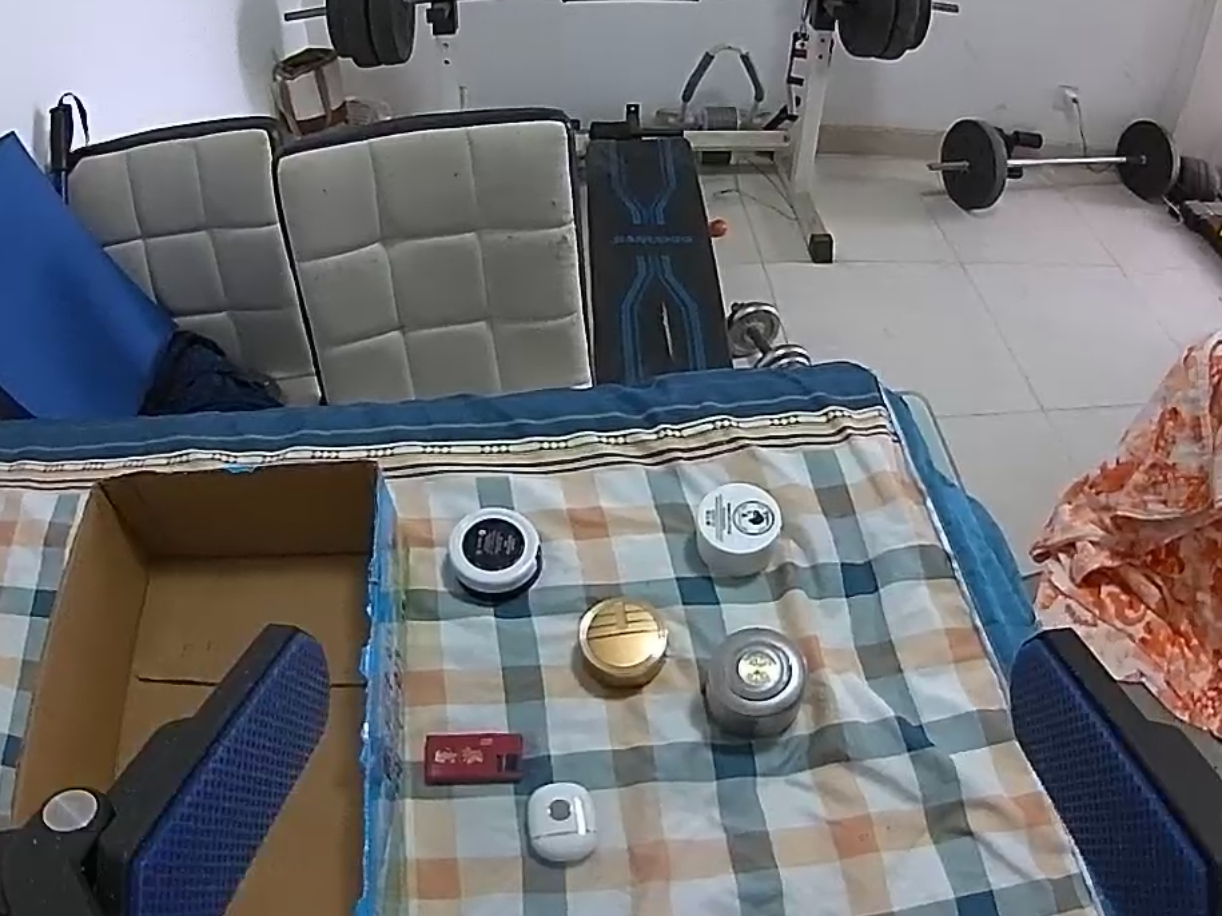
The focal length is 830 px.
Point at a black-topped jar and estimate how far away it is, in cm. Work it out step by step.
Pixel: (494, 553)
Edge pixels: (446, 554), (541, 554)
Span in the image = 541 − 446 = 95 px
Real span ≈ 8.0 cm
Depth = focal length × real span / span in the image = 830 × 8.0 / 95 = 69.9 cm
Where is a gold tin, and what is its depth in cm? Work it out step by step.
Pixel: (624, 642)
Edge pixels: (577, 644), (668, 644)
Span in the image = 668 − 577 = 91 px
Real span ≈ 7.0 cm
Depth = focal length × real span / span in the image = 830 × 7.0 / 91 = 63.8 cm
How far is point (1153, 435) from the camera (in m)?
0.976
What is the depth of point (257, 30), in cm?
188.5
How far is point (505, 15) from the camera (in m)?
2.254
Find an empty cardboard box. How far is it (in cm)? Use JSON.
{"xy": [188, 614], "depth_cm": 61.8}
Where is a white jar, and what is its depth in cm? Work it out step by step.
Pixel: (737, 529)
Edge pixels: (734, 481), (744, 575)
Span in the image = √((744 − 734)² + (575 − 481)²) = 95 px
Real span ≈ 8.3 cm
Depth = focal length × real span / span in the image = 830 × 8.3 / 95 = 72.5 cm
